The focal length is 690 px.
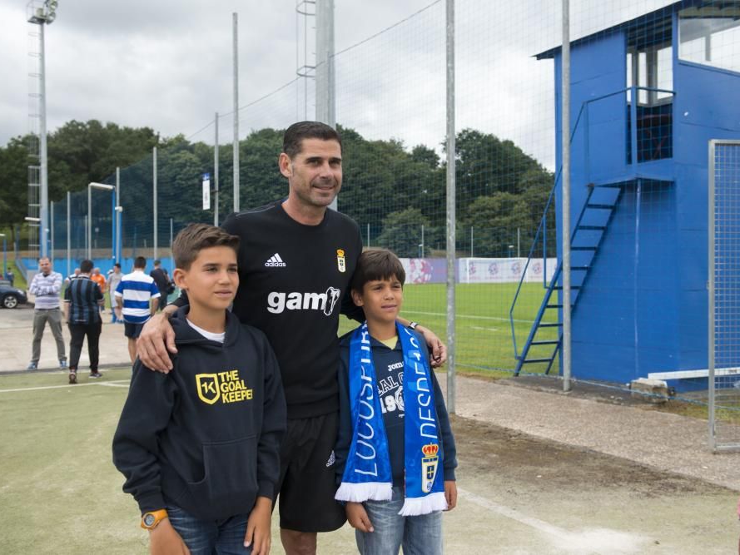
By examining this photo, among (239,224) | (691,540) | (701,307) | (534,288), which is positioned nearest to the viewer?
(239,224)

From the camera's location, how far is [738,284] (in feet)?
28.5

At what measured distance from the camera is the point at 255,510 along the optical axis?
7.54 ft

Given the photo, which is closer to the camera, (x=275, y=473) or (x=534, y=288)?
(x=275, y=473)

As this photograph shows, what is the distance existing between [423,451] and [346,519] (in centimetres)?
48

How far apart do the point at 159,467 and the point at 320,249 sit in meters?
1.02

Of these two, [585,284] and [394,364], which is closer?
[394,364]

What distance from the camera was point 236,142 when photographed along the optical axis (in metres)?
12.9

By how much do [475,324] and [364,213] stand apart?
34.9ft

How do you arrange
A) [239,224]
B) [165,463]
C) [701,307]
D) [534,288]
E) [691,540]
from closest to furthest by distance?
[165,463] < [239,224] < [691,540] < [701,307] < [534,288]

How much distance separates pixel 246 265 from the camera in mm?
2630

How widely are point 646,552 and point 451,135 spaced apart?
4753 millimetres

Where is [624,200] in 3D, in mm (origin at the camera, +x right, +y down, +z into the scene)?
(3389, -1030, 9158)

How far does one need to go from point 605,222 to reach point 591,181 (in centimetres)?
60

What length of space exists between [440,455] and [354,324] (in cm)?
1188

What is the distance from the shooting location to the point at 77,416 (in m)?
7.74

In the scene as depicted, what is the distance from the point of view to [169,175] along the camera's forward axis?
22.4m

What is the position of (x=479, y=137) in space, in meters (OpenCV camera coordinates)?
(1.43, -1.82, 8.97)

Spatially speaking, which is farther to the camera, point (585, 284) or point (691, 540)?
point (585, 284)

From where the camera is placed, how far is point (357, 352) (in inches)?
105

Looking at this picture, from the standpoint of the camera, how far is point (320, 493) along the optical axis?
8.81 ft

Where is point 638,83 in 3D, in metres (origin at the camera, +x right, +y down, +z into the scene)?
(3.72, -2.69, 9.56)

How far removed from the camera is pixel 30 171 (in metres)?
39.5
